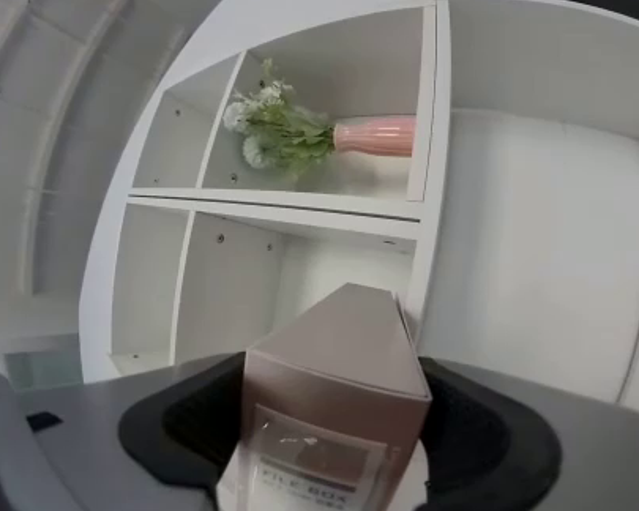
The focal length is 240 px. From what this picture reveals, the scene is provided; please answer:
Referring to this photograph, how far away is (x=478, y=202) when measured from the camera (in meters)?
0.372

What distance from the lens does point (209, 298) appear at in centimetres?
38.5

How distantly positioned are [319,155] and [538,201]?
39.4 centimetres

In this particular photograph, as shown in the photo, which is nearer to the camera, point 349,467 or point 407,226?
point 349,467

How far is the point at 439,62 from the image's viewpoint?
0.598 ft

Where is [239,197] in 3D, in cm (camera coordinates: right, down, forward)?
(-10.2, -7.2, 29.1)

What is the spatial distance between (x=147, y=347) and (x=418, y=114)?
794 millimetres

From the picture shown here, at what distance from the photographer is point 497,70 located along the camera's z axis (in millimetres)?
255

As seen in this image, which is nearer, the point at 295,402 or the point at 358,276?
the point at 295,402

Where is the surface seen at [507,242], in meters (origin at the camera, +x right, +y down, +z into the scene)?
(0.327, -0.021, 0.346)

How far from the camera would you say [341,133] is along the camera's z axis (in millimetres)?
325

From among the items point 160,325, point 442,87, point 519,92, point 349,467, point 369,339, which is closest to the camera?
point 349,467

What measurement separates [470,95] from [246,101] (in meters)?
0.395

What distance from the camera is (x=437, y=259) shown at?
1.318 ft

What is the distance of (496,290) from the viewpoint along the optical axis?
350 mm

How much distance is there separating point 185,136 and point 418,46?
0.583 meters

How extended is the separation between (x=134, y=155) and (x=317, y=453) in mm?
1630

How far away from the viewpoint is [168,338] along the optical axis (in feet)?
2.057

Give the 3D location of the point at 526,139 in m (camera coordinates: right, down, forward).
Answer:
(0.389, -0.219, 0.330)

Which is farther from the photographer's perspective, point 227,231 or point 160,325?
point 160,325

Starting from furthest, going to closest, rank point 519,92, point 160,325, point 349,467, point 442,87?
point 160,325
point 519,92
point 442,87
point 349,467

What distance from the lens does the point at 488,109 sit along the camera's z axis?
1.164 feet

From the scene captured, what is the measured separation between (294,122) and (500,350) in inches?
20.05
